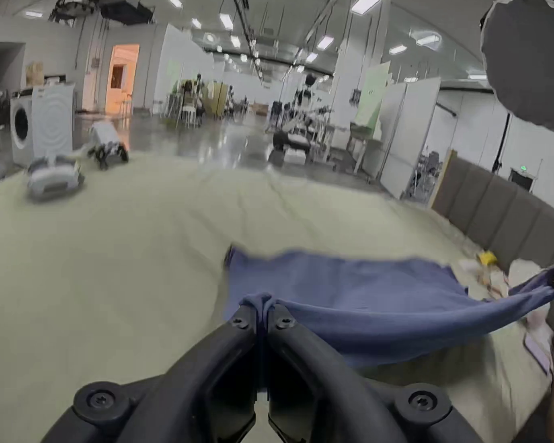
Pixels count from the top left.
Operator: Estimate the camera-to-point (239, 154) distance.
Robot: 3.41m.
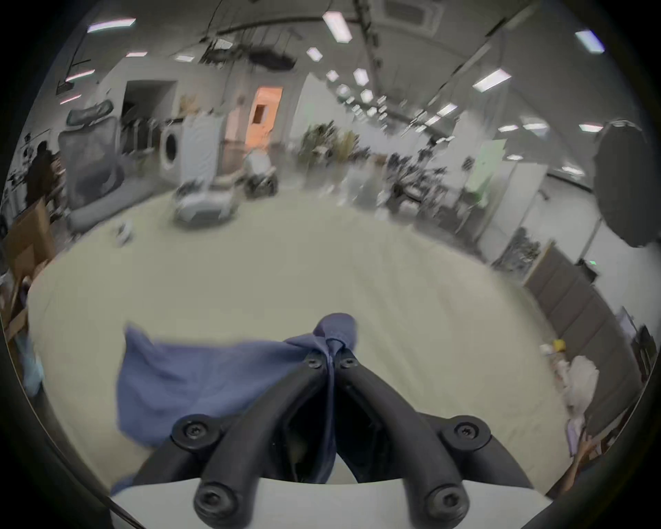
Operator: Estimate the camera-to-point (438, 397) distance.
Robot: 0.27m.
